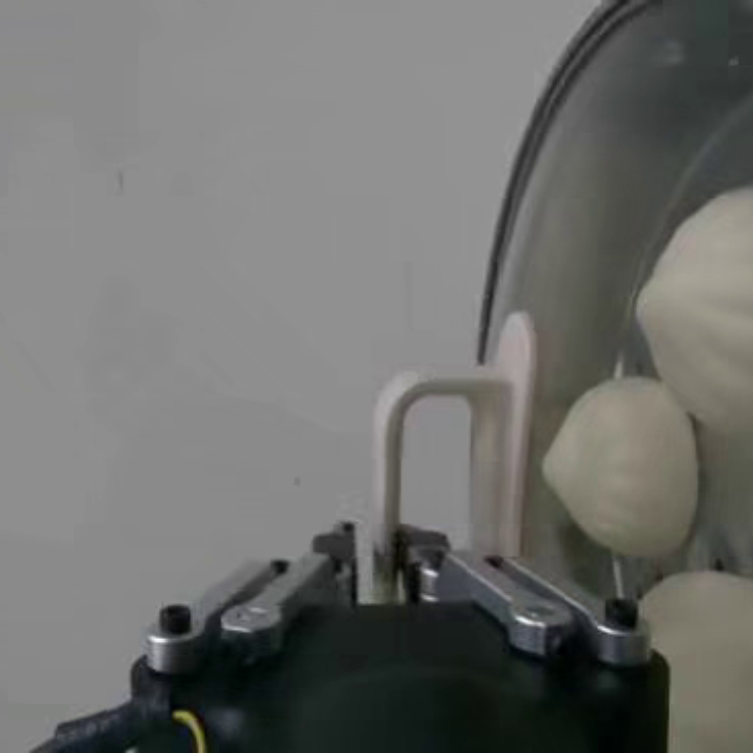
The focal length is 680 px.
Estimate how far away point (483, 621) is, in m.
0.17
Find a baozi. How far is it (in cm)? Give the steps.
Pixel: (618, 467)
Edge pixels: (580, 400), (684, 539)
Size in the image = sqrt((684 - 580)^2 + (539 - 400)^2) = 174 px
Real size ≈ 7.2 cm
Distance from the camera = focal length * real size / size in the image = 680 * 7.2 / 174 = 28.1 cm
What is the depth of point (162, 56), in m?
0.50
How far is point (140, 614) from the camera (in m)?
0.55
